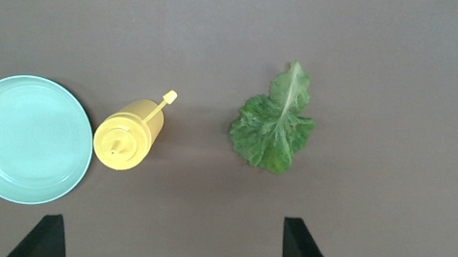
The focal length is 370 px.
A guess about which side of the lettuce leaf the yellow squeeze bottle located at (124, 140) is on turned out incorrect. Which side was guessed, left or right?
Right
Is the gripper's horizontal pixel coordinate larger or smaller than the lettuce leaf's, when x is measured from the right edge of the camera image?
Larger
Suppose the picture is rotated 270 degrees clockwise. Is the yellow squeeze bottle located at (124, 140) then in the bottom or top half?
Bottom
